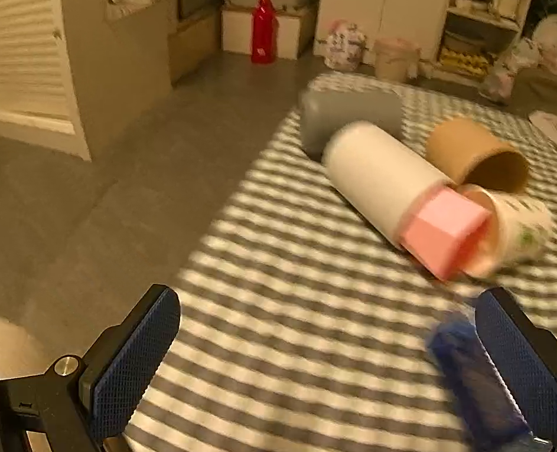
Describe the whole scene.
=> Two dark gripper fingers reach in from the lower corners over a checkered surface, where a grey cylinder, a white cylinder, a pink faceted object, a tan cup and a pale patterned cup lie close together. A blue item is near the right finger. Behind them are a grey floor, pale cabinets, a red bottle-shaped object and some bags and containers.
If I'm looking through this camera, how far away is the brown paper cup at pixel (478,154)? Measure in cm.
=> 26.3 centimetres.
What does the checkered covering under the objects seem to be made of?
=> It seems to be made of cloth.
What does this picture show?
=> It shows a gripper over a checkered surface with several cylinders, cups and a blue item on it, in a room with a grey floor.
Which is nearest the camera out of the white cylinder at pixel (377,174) and the striped table at pixel (310,349)?
=> The striped table.
